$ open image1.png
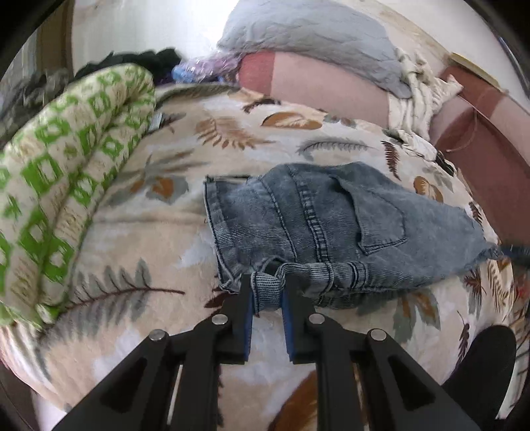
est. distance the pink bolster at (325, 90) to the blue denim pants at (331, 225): 21 in.
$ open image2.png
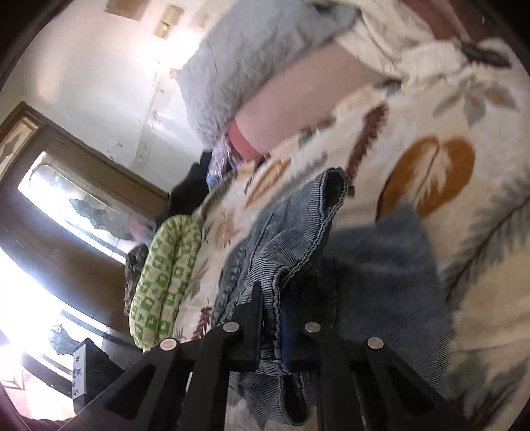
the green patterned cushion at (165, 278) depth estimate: 23 in.
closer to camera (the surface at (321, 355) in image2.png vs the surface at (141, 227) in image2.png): The surface at (321, 355) in image2.png.
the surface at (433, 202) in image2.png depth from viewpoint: 6 in.
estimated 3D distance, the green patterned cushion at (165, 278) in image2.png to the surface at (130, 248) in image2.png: 30 in.
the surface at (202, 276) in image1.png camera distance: 7 in.
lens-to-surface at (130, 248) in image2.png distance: 43 in.
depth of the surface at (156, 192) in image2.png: 50 in.
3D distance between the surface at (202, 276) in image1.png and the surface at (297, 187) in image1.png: 5 in.
